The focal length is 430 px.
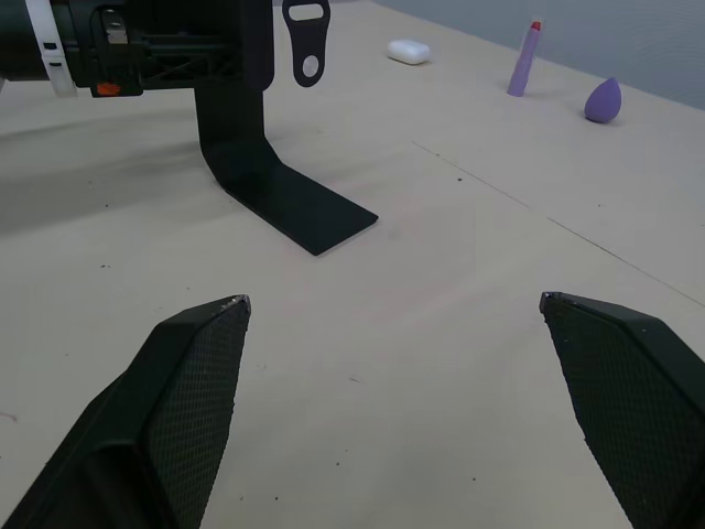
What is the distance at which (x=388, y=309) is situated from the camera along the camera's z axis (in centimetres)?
22.1

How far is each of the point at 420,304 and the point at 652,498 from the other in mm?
160

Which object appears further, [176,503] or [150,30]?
[150,30]

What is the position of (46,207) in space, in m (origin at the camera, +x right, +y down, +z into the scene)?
(-0.185, -0.033, 0.258)

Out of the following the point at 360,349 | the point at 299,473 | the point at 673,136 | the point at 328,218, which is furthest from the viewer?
the point at 673,136

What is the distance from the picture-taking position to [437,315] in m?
0.220

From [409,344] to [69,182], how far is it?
0.243 m

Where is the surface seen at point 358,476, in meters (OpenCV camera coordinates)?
(0.002, 0.077, 0.156)

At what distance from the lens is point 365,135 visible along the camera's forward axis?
37.8cm

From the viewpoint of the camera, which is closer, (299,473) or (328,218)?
(299,473)

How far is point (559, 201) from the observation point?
0.323 metres

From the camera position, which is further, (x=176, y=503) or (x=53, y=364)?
(x=53, y=364)

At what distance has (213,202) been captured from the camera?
279 millimetres

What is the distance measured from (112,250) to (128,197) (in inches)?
2.13

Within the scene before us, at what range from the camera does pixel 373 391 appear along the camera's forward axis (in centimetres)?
18.3

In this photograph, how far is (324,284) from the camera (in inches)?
9.05

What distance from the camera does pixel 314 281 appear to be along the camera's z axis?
23.2 cm

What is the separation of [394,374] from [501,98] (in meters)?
0.409

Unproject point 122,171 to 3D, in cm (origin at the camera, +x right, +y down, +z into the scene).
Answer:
(-15.9, -6.3, 29.7)

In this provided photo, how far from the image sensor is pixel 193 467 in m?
0.070

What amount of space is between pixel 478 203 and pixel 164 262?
210mm

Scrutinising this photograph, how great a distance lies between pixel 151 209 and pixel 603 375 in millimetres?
259

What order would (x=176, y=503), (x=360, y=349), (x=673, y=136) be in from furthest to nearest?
(x=673, y=136)
(x=360, y=349)
(x=176, y=503)
